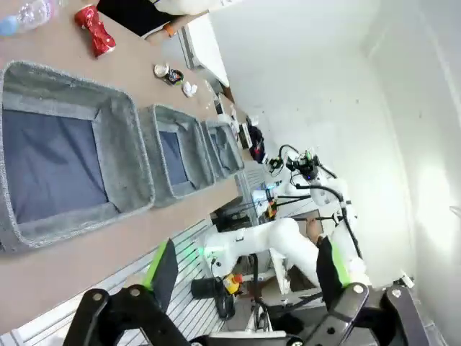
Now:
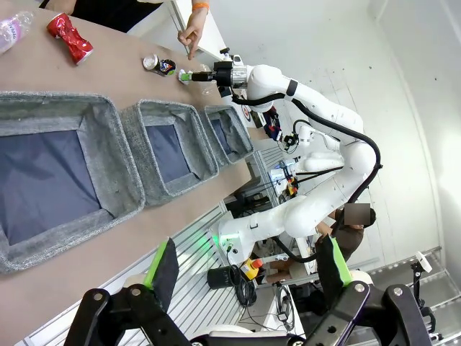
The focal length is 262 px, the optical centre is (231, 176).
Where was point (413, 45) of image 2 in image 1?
[402, 82]
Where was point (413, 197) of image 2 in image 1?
[389, 228]
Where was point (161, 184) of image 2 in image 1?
[168, 185]
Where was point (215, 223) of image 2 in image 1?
[201, 234]
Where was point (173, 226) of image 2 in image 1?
[170, 230]
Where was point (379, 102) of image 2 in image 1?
[362, 135]
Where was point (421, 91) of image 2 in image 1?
[405, 127]
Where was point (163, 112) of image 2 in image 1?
[169, 119]
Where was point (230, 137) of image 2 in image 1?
[224, 153]
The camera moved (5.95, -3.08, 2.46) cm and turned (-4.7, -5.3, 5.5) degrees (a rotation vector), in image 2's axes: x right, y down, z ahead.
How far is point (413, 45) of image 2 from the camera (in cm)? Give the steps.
Same point in image 1: (402, 82)
Lens distortion: too large to triangulate
Depth by eye ≈ 215.6 cm
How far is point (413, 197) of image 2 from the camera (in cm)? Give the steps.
Same point in image 1: (389, 228)
Lens distortion: too large to triangulate
Depth by eye ≈ 303.5 cm
